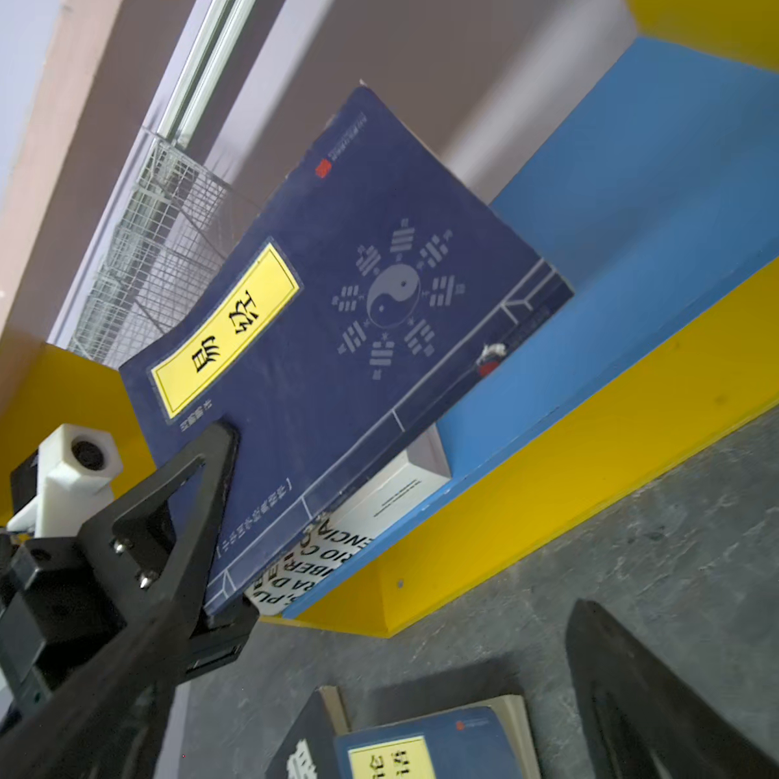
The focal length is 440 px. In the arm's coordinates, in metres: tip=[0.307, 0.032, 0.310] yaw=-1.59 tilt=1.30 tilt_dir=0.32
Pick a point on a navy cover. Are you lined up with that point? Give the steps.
Navy cover: at (352, 304)
Where the gripper would land if lowered straight down: (777, 695)
Gap right in the image: about -0.017 m
Gap up in the image: about 0.113 m
Image right, in the arm's axes = (cos(yaw), sin(yaw)) = (cos(-1.59), sin(-1.59)) = (-0.019, -1.000)
Image up, in the arm's axes = (-sin(yaw), cos(yaw)) = (1.000, -0.019)
Move = gap right * image right + gap up * image up = -0.017 * (-0.019, -1.000) + 0.113 * (1.000, -0.019) = (0.113, 0.015) m
New position = tip + move = (0.307, 0.032) + (0.113, 0.015) = (0.420, 0.047) m
Distance to move = sqrt(0.113^2 + 0.015^2) = 0.114 m
Lined up (within 0.02 m)? 0.114 >= 0.02, so no
